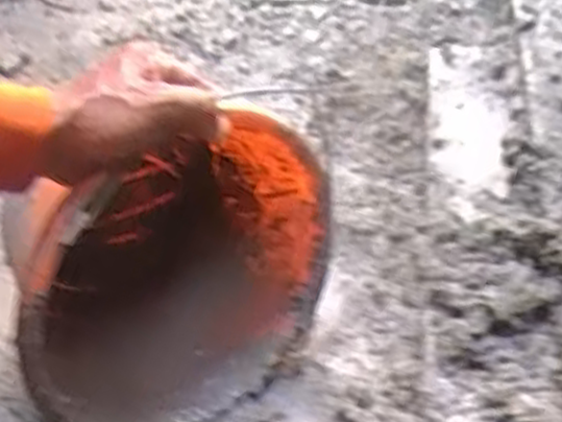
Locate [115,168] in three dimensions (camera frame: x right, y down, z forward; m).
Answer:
(-0.097, -0.025, 0.490)

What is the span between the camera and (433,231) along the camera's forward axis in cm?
70.1

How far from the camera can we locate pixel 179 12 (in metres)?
1.023

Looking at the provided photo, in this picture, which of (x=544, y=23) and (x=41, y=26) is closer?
(x=544, y=23)

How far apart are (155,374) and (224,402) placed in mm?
60

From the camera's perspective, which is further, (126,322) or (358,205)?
(358,205)

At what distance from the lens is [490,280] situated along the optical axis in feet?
2.097

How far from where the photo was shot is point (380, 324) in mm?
675

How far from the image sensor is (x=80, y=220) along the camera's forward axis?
49.7 centimetres

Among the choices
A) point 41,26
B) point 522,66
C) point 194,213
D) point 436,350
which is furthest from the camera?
point 41,26

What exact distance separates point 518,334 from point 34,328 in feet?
1.139

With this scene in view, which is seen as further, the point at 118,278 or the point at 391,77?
the point at 391,77

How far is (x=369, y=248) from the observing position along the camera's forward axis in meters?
0.730

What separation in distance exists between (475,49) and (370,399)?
1.319 ft

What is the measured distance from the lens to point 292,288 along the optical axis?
0.653 m

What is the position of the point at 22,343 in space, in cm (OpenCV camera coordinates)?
(-15.6, 8.0, 51.0)

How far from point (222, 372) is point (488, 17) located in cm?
50.0

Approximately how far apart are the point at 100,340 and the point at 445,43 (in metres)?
0.466

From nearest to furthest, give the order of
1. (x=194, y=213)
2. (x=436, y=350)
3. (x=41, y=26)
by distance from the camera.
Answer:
1. (x=436, y=350)
2. (x=194, y=213)
3. (x=41, y=26)

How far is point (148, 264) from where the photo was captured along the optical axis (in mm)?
701

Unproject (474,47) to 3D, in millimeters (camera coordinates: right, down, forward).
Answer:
(200, -168, 859)

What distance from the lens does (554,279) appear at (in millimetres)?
630

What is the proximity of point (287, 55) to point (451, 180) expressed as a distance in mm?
285
